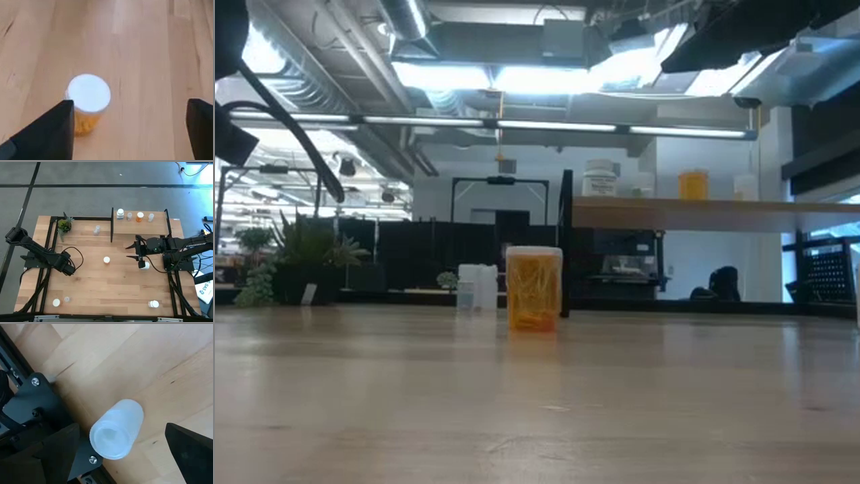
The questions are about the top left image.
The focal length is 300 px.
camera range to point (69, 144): 0.094 meters
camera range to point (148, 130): 0.376 meters
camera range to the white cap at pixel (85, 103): 0.297 meters
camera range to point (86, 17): 0.461 meters
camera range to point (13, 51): 0.391 meters
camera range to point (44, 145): 0.071 meters
